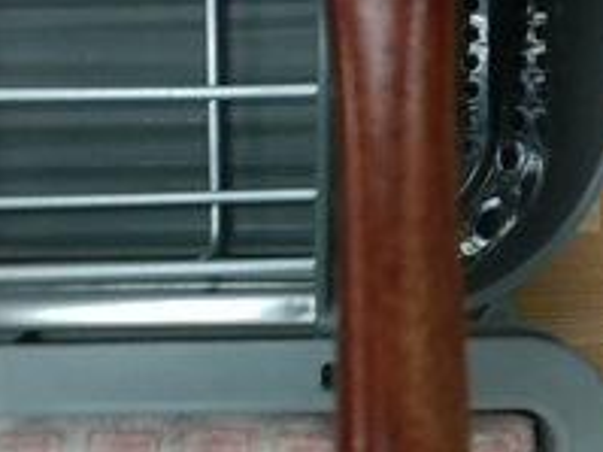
How far from the camera would you say the point at (x=77, y=229) is? Answer in a sentence.

In this image, the depth of the point at (x=77, y=229) is roughly 28.4 centimetres.

If I'm looking through this camera, how far away is the point at (x=310, y=411)? Tell me briefly.

The scene depth at the point at (x=310, y=411) is 20.4 centimetres.

Less than 22 centimetres between the lens and the point at (x=25, y=250)? Return a boolean.

False

please estimate depth for the point at (x=549, y=213)
Answer in a sentence.

The photo places the point at (x=549, y=213) at a depth of 17.7 centimetres.

